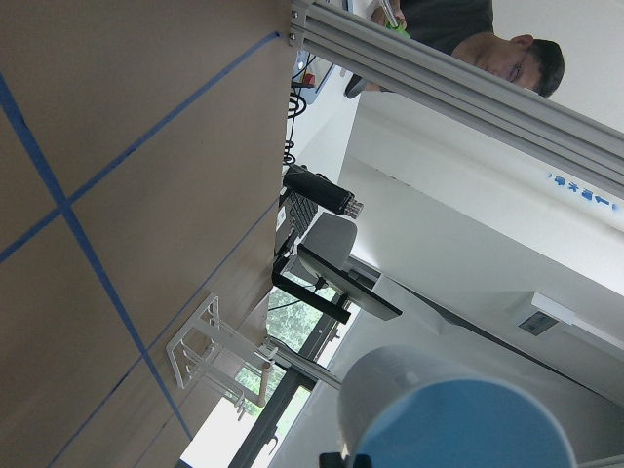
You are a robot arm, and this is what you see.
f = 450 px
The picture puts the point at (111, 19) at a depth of 13.6 inches.
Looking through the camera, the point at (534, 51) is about 54.2 inches away.
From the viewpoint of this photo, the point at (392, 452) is 8.8 inches away.
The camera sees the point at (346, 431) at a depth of 7.6 inches.
